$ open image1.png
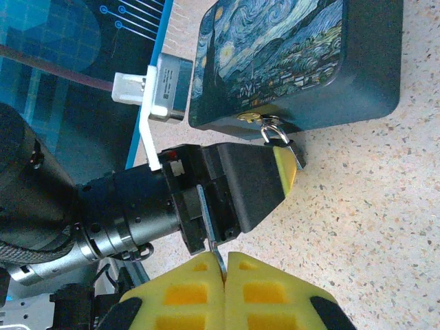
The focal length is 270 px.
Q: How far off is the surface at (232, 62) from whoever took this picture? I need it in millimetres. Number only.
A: 225
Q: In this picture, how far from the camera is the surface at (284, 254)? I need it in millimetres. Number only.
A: 243
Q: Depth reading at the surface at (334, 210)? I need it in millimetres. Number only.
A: 211
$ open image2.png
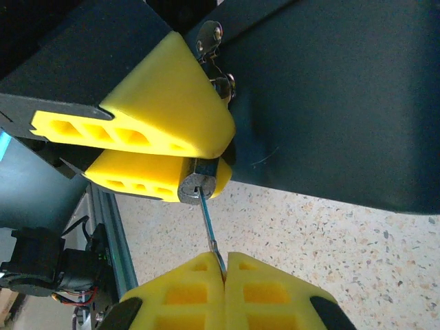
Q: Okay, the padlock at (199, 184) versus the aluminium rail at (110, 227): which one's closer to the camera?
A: padlock
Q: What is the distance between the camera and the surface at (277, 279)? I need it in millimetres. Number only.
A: 71
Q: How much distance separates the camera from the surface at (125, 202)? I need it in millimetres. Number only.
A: 505
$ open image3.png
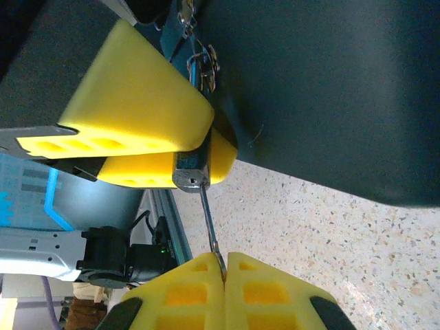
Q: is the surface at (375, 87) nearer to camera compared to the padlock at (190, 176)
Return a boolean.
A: true
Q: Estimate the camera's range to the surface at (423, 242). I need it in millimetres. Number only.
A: 149
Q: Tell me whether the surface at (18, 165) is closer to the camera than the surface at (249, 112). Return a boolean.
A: false
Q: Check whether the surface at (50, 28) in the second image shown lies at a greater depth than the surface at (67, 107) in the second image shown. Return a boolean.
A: true
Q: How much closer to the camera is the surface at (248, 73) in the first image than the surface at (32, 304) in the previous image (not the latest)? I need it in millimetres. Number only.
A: 535
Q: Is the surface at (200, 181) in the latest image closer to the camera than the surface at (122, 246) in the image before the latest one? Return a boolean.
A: true
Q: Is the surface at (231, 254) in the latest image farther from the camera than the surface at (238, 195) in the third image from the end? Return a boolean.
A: false
